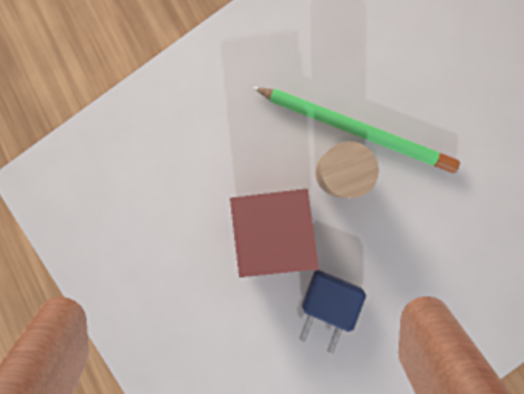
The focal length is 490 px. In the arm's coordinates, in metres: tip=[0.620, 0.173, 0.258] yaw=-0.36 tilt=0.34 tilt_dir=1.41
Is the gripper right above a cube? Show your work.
Cube: pixel (273, 233)
Going straight down, the gripper lands at: (263, 253)
Gap right in the image: about 0.006 m
Gap up in the image: about 0.012 m
Image right, in the arm's axes = (cos(yaw), sin(yaw)) = (cos(-0.36), sin(-0.36)) = (0.936, -0.352)
Image up, in the arm's axes = (-sin(yaw), cos(yaw)) = (0.352, 0.936)
Move = gap right * image right + gap up * image up = 0.006 * (0.936, -0.352) + 0.012 * (0.352, 0.936) = (0.010, 0.009) m
Goal = tip + move = (0.620, 0.173) + (0.010, 0.009) = (0.630, 0.182) m
Distance to move = sqrt(0.010^2 + 0.009^2) = 0.013 m
Lined up (within 0.02 m)? 0.013 < 0.02, so yes
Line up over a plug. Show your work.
Plug: pixel (332, 304)
Going straight down, the gripper lands at: (263, 253)
Gap right in the image: about 0.042 m
Gap up in the image: about -0.035 m
Image right, in the arm's axes = (cos(yaw), sin(yaw)) = (cos(-0.36), sin(-0.36)) = (0.936, -0.352)
Image up, in the arm's axes = (-sin(yaw), cos(yaw)) = (0.352, 0.936)
Move = gap right * image right + gap up * image up = 0.042 * (0.936, -0.352) + (-0.035) * (0.352, 0.936) = (0.027, -0.048) m
Goal = tip + move = (0.620, 0.173) + (0.027, -0.048) = (0.647, 0.125) m
Distance to move = sqrt(0.027^2 + (-0.048)^2) = 0.055 m
Lined up before moving (within 0.02 m)? 0.055 >= 0.02, so no
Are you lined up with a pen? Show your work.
Pen: pixel (360, 129)
Going straight down, the gripper lands at: (263, 253)
Gap right in the image: about 0.065 m
Gap up in the image: about 0.077 m
Image right, in the arm's axes = (cos(yaw), sin(yaw)) = (cos(-0.36), sin(-0.36)) = (0.936, -0.352)
Image up, in the arm's axes = (-sin(yaw), cos(yaw)) = (0.352, 0.936)
Move = gap right * image right + gap up * image up = 0.065 * (0.936, -0.352) + 0.077 * (0.352, 0.936) = (0.088, 0.049) m
Goal = tip + move = (0.620, 0.173) + (0.088, 0.049) = (0.708, 0.222) m
Distance to move = sqrt(0.088^2 + 0.049^2) = 0.101 m
Lined up (within 0.02 m)? 0.101 >= 0.02, so no
